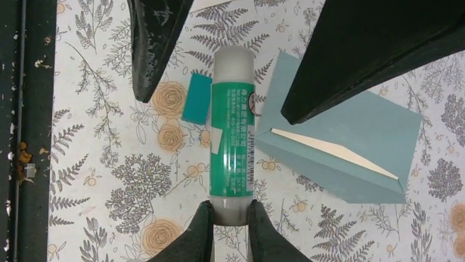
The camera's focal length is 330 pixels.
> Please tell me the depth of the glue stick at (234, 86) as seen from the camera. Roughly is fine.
approximately 0.14 m
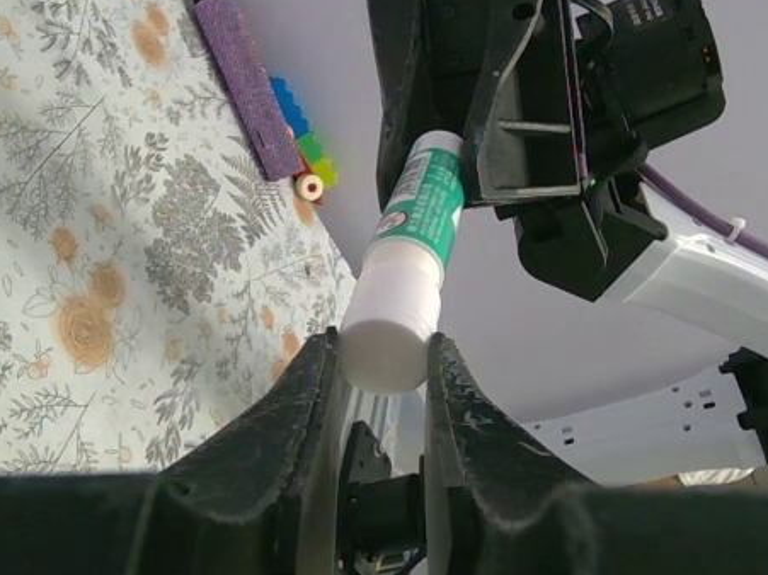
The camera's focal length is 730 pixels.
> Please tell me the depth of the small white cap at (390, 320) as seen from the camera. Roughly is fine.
approximately 0.14 m
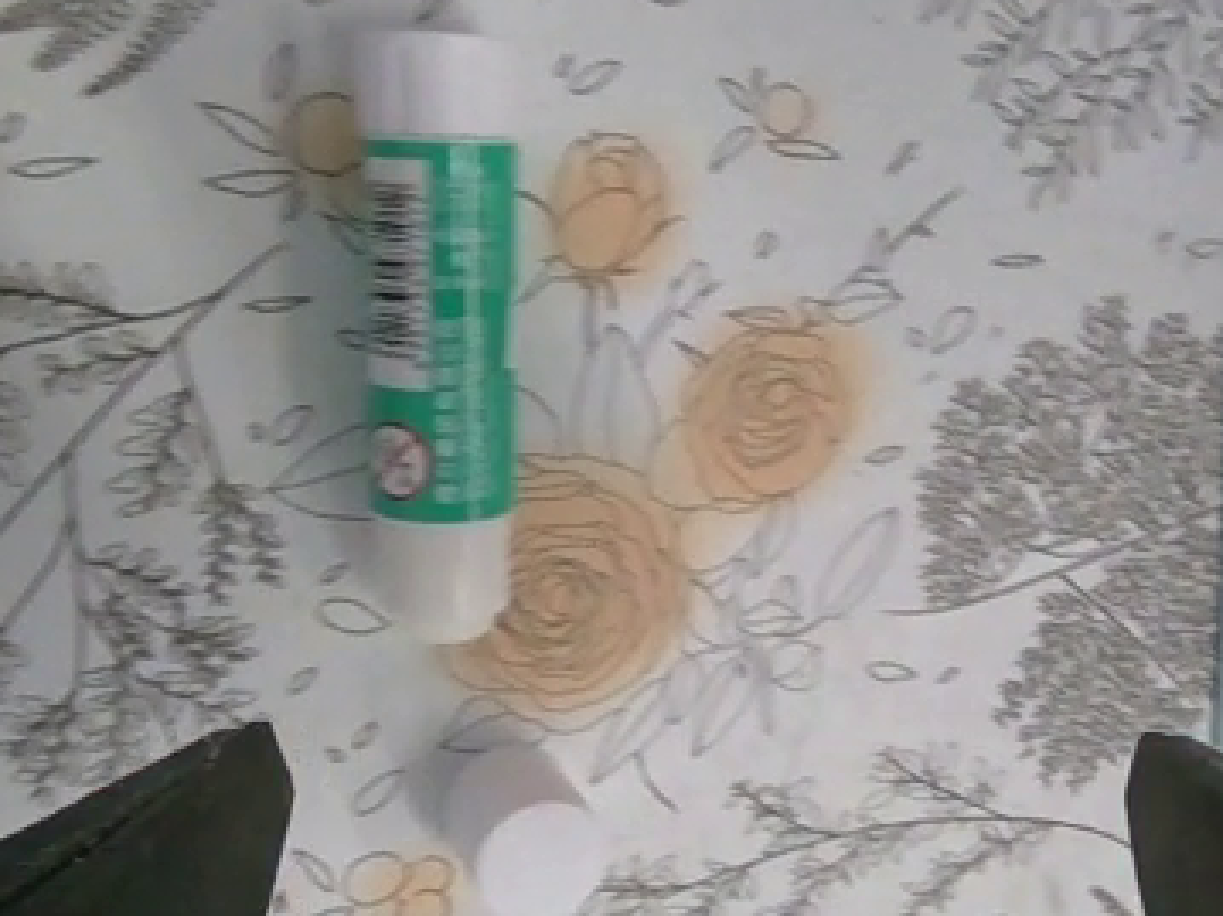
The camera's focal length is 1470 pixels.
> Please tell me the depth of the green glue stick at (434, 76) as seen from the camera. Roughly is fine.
approximately 0.17 m
